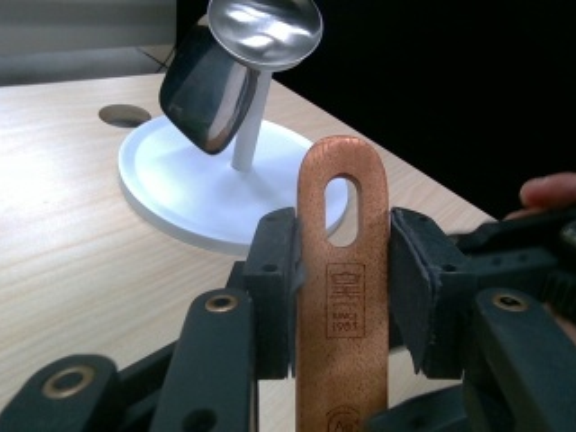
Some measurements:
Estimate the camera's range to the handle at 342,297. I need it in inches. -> 3.5in
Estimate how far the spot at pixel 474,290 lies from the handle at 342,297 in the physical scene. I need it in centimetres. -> 2.9cm
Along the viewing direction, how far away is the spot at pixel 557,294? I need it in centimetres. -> 14.2cm
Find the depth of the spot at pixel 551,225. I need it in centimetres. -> 15.8cm
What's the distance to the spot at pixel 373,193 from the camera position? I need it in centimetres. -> 9.9cm
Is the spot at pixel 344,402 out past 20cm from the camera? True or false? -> False
